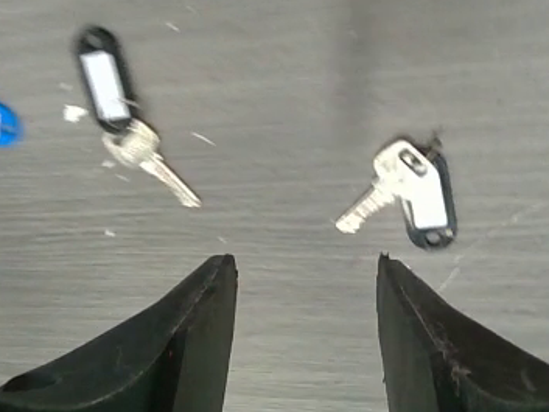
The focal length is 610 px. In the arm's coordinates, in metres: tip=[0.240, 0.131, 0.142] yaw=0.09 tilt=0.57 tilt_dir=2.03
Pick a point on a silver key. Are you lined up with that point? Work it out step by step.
Silver key: pixel (400, 164)
Where the gripper would land: (374, 145)
Error right in the image: about 0.011 m
Error up in the image: about -0.007 m
Image right, in the arm's axes = (cos(yaw), sin(yaw)) = (cos(0.09), sin(0.09)) = (0.996, 0.090)
Image up, in the arm's axes = (-sin(yaw), cos(yaw)) = (-0.090, 0.996)
Move = error right * image right + error up * image up = 0.011 * (0.996, 0.090) + (-0.007) * (-0.090, 0.996) = (0.012, -0.006) m
Target = tip + move = (0.240, 0.131) + (0.012, -0.006) = (0.252, 0.125) m
Length of the move = sqrt(0.012^2 + (-0.006)^2) = 0.013 m
Lined up (within 0.02 m)? 0.013 < 0.02, so yes
